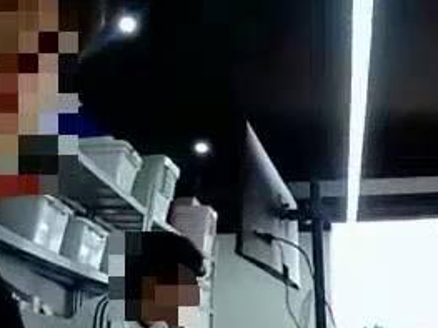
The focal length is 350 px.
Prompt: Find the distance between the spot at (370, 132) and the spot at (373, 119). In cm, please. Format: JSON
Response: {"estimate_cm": 20.9}

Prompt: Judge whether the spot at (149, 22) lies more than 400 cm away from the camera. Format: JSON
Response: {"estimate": false}

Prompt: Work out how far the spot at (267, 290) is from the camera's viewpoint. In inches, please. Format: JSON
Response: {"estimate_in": 160.4}

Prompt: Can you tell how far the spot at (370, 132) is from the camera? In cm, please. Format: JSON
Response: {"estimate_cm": 320.9}

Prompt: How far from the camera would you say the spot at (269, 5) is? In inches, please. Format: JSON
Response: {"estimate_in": 87.1}

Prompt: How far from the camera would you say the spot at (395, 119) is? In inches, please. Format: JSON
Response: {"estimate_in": 116.5}

